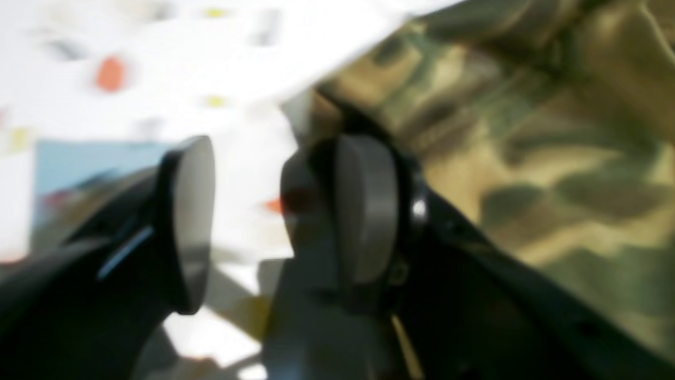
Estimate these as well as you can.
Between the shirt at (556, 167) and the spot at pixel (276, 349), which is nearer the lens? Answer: Between the spot at pixel (276, 349) and the shirt at (556, 167), the one closer to the camera is the spot at pixel (276, 349).
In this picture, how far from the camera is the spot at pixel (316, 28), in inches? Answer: Seen from the camera, the spot at pixel (316, 28) lies at a depth of 5.4 in.
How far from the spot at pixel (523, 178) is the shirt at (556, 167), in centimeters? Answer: The distance separating the shirt at (556, 167) and the spot at pixel (523, 178) is roughly 1.2 cm.
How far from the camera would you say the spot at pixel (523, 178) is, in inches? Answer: The estimated depth of the spot at pixel (523, 178) from the camera is 5.2 in.
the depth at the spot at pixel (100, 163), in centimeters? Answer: The distance from the camera to the spot at pixel (100, 163) is 11.0 cm.
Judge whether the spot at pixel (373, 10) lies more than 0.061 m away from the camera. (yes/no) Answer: Yes.
